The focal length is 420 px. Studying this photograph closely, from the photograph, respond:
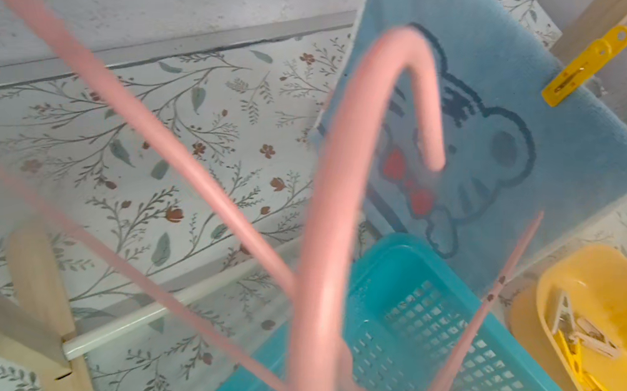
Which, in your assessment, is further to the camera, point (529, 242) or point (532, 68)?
point (529, 242)

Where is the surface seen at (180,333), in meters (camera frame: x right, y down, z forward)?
(-0.109, 0.110, 0.373)

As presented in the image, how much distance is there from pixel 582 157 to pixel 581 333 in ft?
0.919

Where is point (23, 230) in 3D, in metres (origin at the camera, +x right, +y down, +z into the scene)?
(-0.236, 0.028, 0.389)

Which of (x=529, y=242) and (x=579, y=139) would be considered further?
(x=529, y=242)

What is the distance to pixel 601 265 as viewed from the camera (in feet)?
1.461

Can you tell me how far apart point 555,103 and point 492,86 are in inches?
1.96

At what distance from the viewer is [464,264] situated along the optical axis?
0.374 metres

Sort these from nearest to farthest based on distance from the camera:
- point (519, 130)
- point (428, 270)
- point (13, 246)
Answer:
point (519, 130), point (428, 270), point (13, 246)

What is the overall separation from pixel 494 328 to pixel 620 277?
0.812ft

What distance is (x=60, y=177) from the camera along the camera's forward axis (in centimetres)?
41.5

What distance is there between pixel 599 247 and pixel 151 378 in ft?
1.544

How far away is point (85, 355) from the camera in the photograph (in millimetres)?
355

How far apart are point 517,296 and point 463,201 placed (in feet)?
0.530

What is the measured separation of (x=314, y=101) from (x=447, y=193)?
209mm

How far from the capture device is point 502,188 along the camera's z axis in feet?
1.032

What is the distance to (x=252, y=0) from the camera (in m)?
0.542

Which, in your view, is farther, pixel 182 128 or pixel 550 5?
pixel 550 5

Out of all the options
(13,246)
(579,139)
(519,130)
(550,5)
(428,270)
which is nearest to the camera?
(579,139)

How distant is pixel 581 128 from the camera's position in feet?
0.818

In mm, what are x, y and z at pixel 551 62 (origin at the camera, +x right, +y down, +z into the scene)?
(155, -82, 254)

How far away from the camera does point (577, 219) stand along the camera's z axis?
0.270 metres

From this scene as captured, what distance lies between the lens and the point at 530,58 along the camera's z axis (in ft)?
0.869
